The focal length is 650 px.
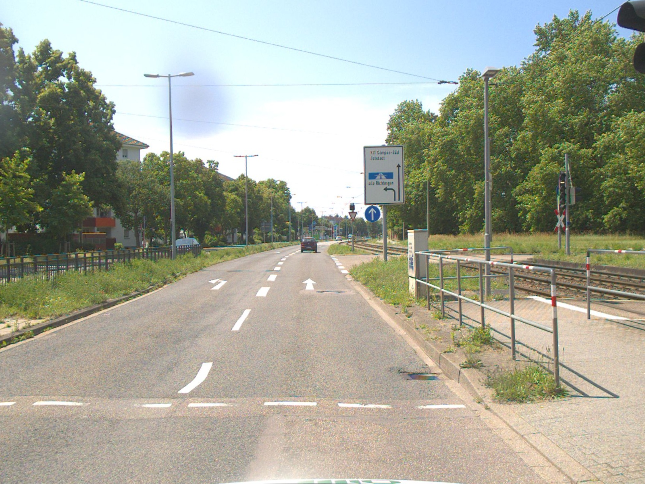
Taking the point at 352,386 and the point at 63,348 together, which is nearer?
the point at 352,386

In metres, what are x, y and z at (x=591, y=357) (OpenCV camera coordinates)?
(2.95, 1.20, 7.18)

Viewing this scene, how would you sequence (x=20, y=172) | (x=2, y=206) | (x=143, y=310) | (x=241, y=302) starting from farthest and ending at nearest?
(x=20, y=172) → (x=2, y=206) → (x=241, y=302) → (x=143, y=310)

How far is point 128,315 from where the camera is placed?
12.8 meters

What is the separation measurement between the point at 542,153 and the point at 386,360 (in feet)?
241

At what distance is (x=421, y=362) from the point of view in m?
8.14

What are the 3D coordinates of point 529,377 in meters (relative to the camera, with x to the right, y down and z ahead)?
(1.99, 1.25, 6.31)

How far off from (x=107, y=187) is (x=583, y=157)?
55.3 metres

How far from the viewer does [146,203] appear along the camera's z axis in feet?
246

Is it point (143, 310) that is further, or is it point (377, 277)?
point (377, 277)

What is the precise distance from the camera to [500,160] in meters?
78.7

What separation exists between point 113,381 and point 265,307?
23.8ft

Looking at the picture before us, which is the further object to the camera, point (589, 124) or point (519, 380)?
point (589, 124)

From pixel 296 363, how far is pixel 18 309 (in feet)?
21.0

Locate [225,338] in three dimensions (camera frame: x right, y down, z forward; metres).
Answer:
(-1.47, 1.40, 9.90)

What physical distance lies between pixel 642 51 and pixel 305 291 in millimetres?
13927

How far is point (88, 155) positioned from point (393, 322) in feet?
158

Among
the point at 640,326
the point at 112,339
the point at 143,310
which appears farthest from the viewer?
the point at 143,310

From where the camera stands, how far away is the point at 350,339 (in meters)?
9.86

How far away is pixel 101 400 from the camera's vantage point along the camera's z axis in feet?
20.2

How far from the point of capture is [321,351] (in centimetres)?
878

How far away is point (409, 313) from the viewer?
1147 centimetres

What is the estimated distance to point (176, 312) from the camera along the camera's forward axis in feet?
43.2
